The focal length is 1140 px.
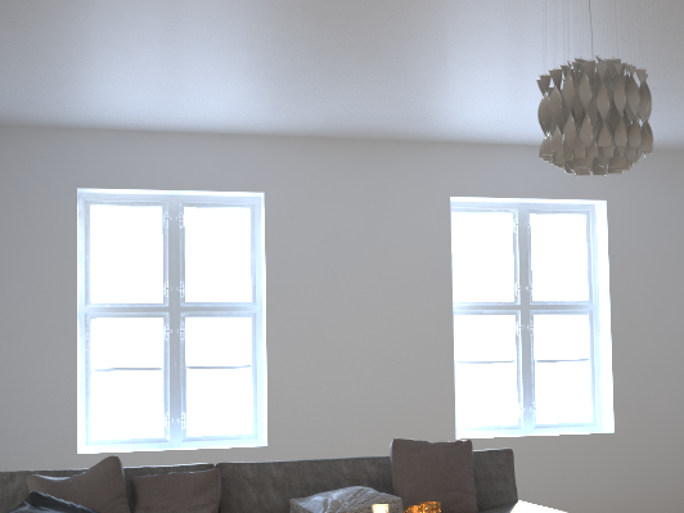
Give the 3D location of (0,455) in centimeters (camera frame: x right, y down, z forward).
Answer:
(-213, 125, 737)

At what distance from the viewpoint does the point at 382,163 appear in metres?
8.02

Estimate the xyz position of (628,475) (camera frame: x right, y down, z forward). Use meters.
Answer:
(2.08, 1.59, 8.09)

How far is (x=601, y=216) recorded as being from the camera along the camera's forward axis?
27.6 feet

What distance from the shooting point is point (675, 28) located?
18.1 ft

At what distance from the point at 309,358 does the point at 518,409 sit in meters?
1.64

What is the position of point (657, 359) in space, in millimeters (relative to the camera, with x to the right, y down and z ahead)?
(2333, 759, 8236)

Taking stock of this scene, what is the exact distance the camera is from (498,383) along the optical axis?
8260 millimetres

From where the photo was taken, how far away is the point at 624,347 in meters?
8.20

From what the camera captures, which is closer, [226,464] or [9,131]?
[226,464]

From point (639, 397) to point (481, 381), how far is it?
117cm

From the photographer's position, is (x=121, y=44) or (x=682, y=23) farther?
(x=121, y=44)

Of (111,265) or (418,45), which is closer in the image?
(418,45)

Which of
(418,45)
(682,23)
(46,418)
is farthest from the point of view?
(46,418)

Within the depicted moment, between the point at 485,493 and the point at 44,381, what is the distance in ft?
10.7

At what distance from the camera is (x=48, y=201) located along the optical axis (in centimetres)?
760

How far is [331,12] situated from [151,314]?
3.20m

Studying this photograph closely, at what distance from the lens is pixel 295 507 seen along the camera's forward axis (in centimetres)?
514

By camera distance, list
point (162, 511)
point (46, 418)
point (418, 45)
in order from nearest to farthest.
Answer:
1. point (162, 511)
2. point (418, 45)
3. point (46, 418)

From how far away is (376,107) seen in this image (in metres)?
7.09

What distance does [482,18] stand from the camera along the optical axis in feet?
17.7

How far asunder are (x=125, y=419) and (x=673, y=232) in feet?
13.7

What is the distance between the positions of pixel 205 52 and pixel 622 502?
4.45 metres
